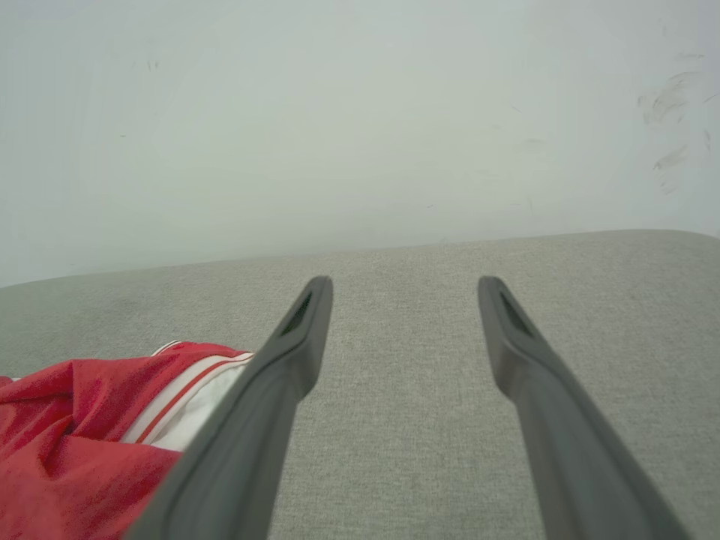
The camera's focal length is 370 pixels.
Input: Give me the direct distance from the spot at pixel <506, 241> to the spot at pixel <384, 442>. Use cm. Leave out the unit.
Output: 29.3
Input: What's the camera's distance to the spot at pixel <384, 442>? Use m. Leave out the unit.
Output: 0.230
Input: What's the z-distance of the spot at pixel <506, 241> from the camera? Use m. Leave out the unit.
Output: 0.427
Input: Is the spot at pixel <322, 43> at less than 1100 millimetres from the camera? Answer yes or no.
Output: yes
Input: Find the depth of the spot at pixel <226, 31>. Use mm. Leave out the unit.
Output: 516
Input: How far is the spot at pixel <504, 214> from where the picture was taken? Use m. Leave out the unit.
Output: 0.587
